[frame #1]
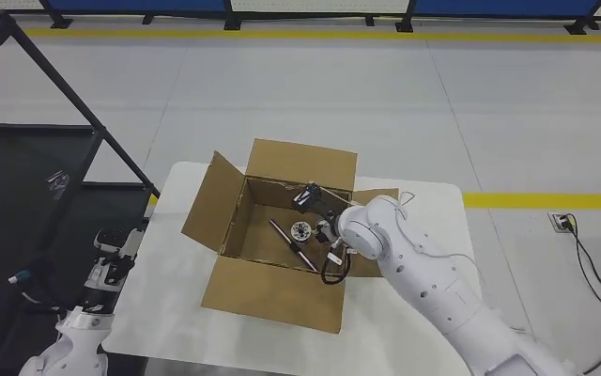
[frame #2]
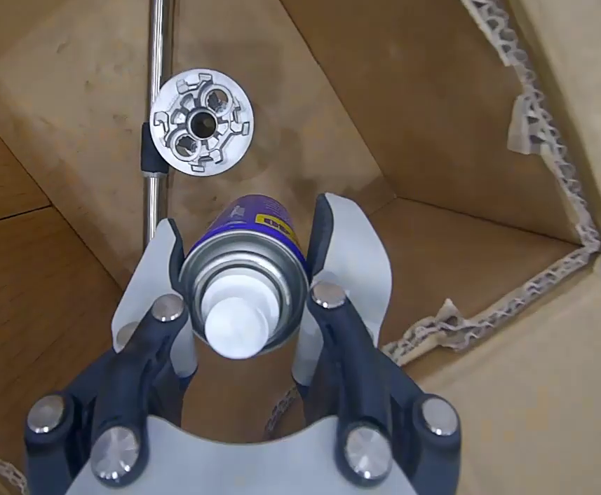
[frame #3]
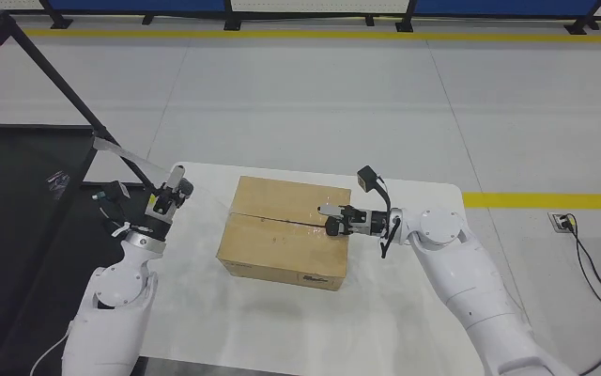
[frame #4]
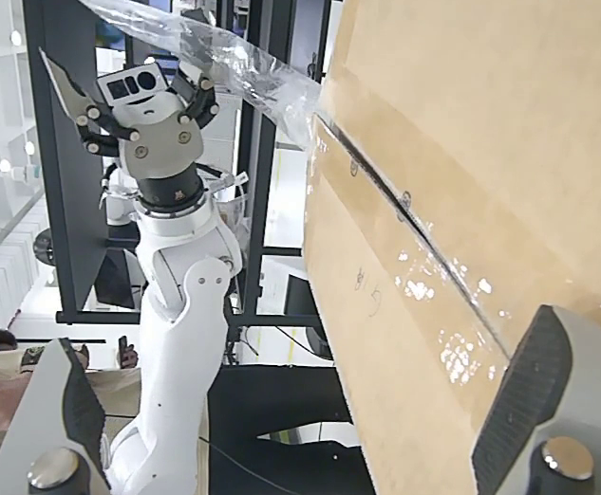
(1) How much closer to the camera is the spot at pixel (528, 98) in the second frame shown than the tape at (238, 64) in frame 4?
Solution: 10.1 in.
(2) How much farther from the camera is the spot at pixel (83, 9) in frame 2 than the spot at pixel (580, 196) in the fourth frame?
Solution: 3.4 in.
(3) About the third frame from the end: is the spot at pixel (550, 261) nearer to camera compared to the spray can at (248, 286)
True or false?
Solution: False.
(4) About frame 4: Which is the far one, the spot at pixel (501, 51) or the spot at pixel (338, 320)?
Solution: The spot at pixel (338, 320).
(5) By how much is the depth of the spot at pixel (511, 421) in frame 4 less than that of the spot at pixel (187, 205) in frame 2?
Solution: 6.6 in.
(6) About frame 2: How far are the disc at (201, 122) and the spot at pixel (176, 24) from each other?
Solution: 3.8 in.
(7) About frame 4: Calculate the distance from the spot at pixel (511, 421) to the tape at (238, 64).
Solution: 13.5 in.
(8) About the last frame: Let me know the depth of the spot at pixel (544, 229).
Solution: 4.7 in.
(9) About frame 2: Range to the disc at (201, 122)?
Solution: 7.0 in.
